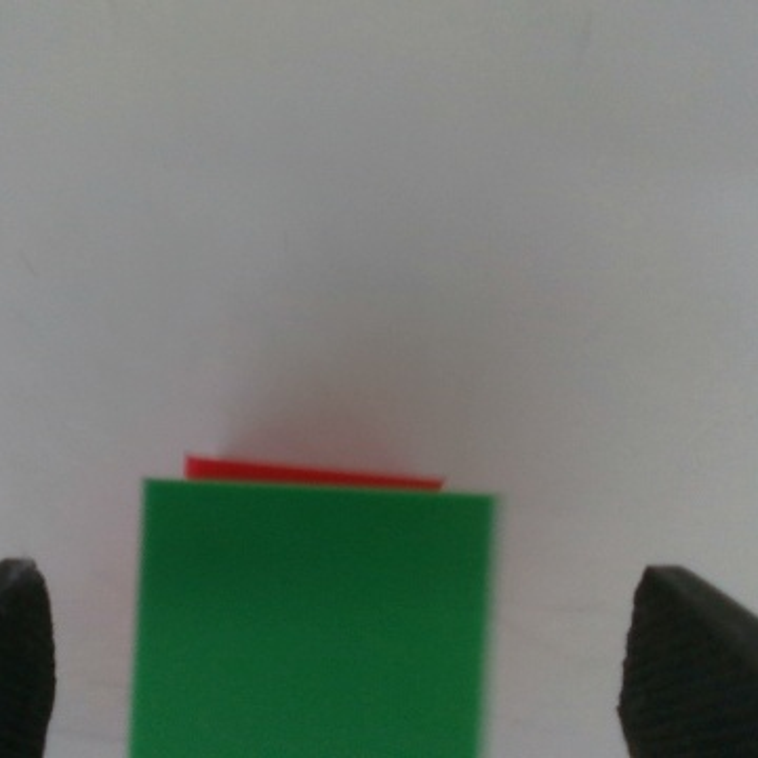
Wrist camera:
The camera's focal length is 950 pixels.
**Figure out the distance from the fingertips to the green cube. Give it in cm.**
About 2 centimetres.

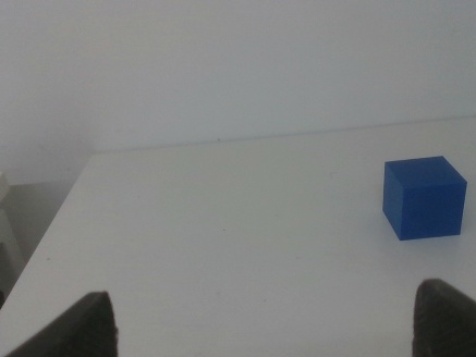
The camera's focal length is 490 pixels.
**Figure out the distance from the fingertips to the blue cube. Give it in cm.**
About 29 centimetres.

